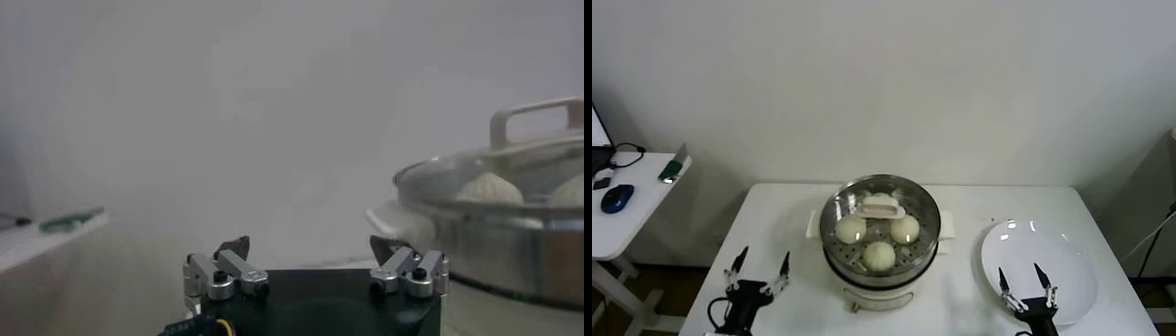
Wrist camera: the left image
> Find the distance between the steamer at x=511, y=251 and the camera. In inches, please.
8.2 in
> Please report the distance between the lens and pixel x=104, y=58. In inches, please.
23.9 in
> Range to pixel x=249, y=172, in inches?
24.7 in
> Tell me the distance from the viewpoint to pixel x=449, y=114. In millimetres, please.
608 mm
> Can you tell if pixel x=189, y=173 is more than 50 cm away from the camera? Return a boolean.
true
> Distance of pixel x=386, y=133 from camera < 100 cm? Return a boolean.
true
